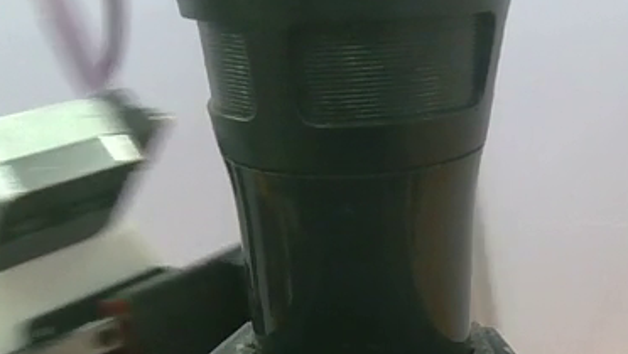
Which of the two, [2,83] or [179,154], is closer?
[2,83]

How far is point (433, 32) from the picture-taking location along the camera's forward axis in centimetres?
9.0

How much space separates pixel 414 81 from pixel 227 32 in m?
0.024

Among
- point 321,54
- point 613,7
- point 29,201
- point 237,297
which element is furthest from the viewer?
point 613,7

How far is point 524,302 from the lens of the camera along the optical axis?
880 mm

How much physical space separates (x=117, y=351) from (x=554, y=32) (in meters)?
0.668

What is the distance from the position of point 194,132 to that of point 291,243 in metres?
0.679

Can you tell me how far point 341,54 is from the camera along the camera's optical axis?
0.090m

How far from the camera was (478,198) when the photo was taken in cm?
92.1

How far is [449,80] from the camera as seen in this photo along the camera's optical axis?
0.305 ft

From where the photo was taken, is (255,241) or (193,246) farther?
(193,246)

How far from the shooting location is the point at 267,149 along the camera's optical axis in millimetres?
97

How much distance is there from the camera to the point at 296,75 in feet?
0.300

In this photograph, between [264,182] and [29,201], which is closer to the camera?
[264,182]

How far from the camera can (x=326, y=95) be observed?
9.2cm

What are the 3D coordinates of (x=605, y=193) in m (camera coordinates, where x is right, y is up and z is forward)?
(0.306, -0.016, 0.737)

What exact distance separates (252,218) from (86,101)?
0.389 ft

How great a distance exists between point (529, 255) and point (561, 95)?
204 mm

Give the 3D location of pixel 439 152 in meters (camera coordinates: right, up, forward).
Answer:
(0.017, 0.003, 0.097)

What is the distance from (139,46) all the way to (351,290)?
27.18 inches

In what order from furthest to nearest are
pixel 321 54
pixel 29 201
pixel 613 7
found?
pixel 613 7 > pixel 29 201 > pixel 321 54

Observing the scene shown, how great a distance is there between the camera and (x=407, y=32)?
3.50 inches

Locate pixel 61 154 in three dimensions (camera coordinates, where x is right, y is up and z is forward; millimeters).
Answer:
(-65, 5, 199)
